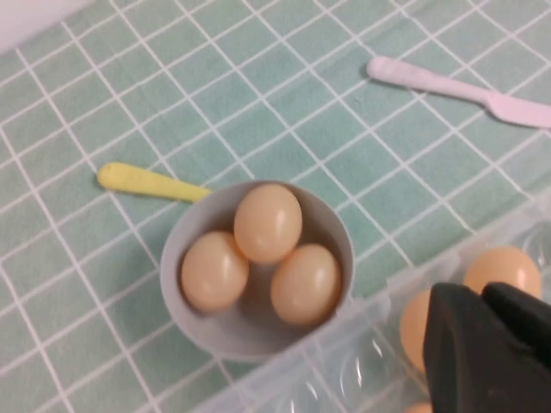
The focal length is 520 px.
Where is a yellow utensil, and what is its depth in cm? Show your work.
Position in the image: (151, 182)
Opposite edges: (150, 196), (155, 172)
Apparent span = sqrt((155 - 150)^2 + (196 - 172)^2) = 25 px
Actual span: about 2.1 cm
Distance = focal length * actual span / apparent span = 520 * 2.1 / 25 = 43.7 cm
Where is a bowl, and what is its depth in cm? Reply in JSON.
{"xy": [194, 323], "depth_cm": 33.4}
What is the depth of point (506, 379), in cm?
7.3
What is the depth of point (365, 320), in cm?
33.7
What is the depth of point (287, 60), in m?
0.471
